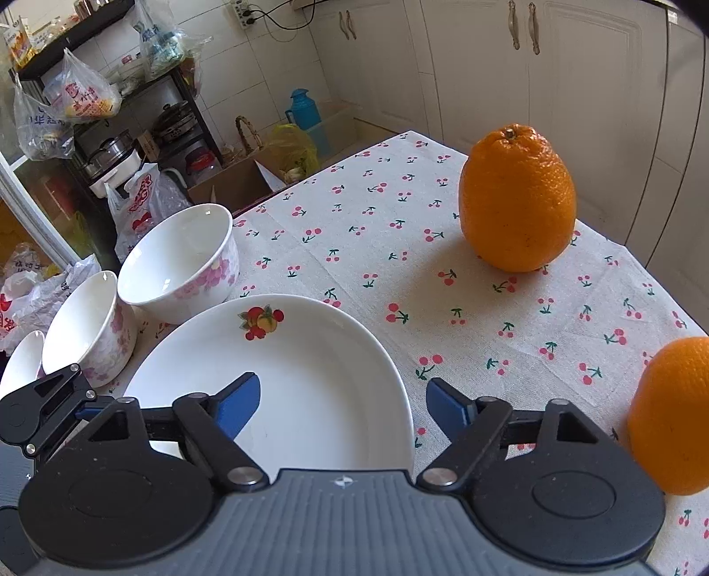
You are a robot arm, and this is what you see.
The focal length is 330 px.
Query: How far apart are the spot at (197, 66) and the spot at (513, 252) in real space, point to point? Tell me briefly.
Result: Straight line: 133.2 cm.
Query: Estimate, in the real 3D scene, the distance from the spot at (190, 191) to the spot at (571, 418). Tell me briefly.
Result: 110.2 cm
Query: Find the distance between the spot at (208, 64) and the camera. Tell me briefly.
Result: Depth: 118.4 cm.
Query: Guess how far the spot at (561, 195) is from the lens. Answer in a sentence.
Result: Its depth is about 15.1 cm.
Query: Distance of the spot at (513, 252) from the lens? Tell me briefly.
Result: Roughly 17.9 cm from the viewpoint.
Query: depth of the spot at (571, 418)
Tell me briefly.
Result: Somewhere near 7.2 cm.
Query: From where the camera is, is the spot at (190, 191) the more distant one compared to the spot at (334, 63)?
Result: no
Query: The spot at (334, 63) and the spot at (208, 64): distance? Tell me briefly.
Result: Close to 62.5 cm.
